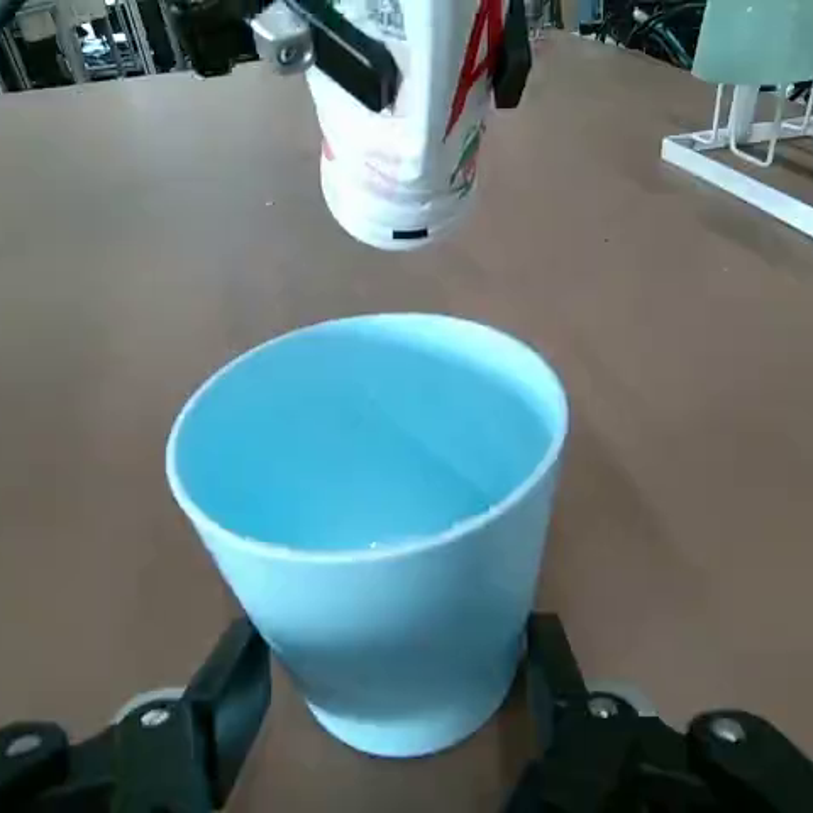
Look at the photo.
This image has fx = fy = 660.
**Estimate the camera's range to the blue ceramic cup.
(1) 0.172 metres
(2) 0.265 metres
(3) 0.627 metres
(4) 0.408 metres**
(1) 0.172 metres

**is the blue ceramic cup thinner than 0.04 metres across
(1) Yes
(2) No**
(2) No

